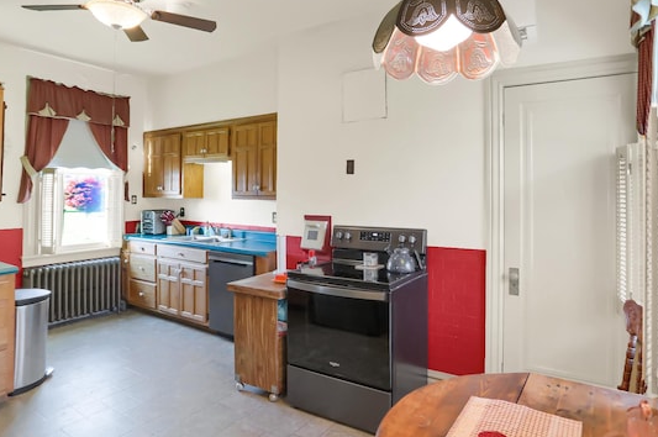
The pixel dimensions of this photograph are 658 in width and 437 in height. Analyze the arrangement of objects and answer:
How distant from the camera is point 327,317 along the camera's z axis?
2.60m

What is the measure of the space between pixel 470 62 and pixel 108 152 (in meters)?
4.57

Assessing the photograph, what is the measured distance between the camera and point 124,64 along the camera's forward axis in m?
4.70

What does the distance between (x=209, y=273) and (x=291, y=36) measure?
93.4 inches

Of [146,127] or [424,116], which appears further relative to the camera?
[146,127]

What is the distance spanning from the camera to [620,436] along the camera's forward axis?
977 mm

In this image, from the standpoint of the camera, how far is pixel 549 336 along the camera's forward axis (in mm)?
2490

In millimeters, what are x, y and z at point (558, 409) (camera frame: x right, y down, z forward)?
(706, 585, 1241)

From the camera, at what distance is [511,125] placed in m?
2.54

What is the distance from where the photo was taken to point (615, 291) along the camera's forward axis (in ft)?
7.44

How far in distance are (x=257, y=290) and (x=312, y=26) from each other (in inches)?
86.1

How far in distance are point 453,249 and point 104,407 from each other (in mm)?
2546

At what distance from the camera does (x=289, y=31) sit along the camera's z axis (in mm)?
3504

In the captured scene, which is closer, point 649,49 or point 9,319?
point 649,49

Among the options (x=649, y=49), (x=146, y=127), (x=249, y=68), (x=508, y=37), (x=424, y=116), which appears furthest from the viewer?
(x=146, y=127)

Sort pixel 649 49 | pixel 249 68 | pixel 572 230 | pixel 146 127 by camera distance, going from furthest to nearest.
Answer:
pixel 146 127
pixel 249 68
pixel 572 230
pixel 649 49

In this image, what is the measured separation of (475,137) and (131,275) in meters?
4.19

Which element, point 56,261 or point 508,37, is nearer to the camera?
point 508,37

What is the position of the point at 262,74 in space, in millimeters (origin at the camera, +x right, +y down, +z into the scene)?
(-685, -1492, 4228)

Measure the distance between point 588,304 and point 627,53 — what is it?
4.75 ft

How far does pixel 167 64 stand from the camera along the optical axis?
15.3ft

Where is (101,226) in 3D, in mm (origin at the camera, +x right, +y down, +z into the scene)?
(-2693, 89, 5016)

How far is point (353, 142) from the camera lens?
3.20m
